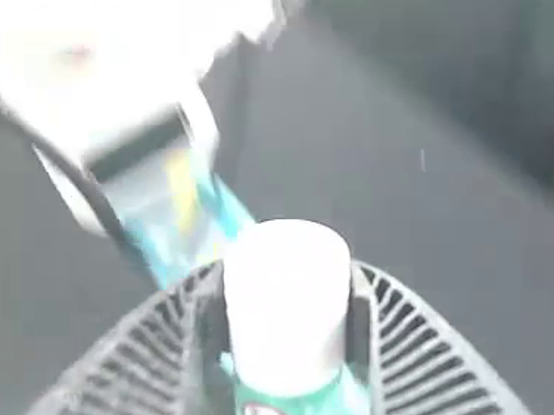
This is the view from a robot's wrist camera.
The spot at x=429, y=134 lies at roughly 526 mm from the camera.
Measured from the camera, the farther of the glue stick at x=289, y=327 and the spot at x=408, y=180 is the spot at x=408, y=180.
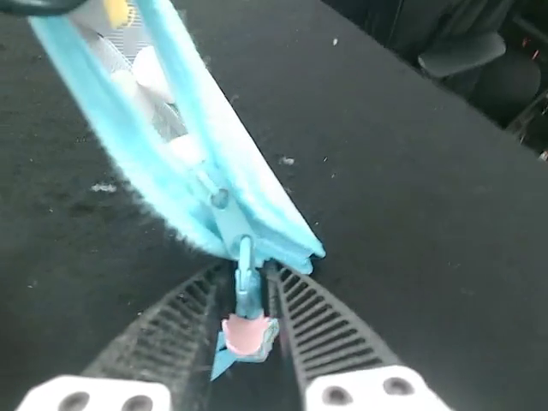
The slider at x=222, y=198 lies at roughly 143 mm from the camera.
Measured from the camera, the farther of the spot at x=510, y=397 and the spot at x=473, y=63 is the spot at x=473, y=63.
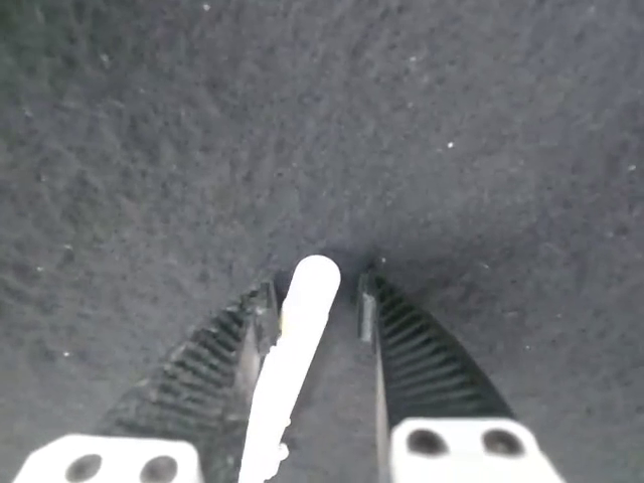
The white stick at x=297, y=342 lies at roughly 125 mm from the camera.
Measured from the camera, the farther of the spot at x=577, y=306 and the spot at x=357, y=93 is the spot at x=577, y=306.
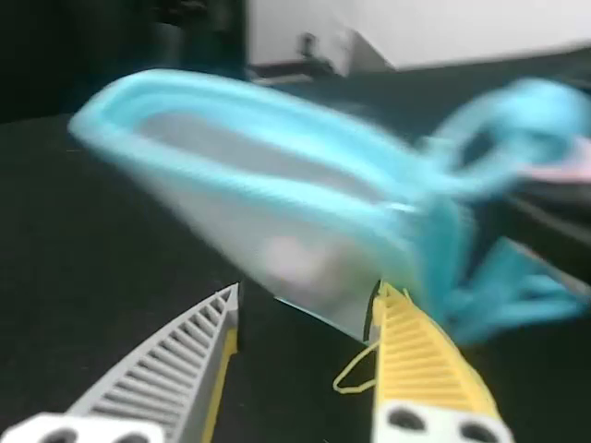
The spot at x=389, y=304 lies at roughly 129 mm from the camera.
Measured from the camera, the farther of the spot at x=575, y=252 and the spot at x=81, y=260 is the spot at x=81, y=260.
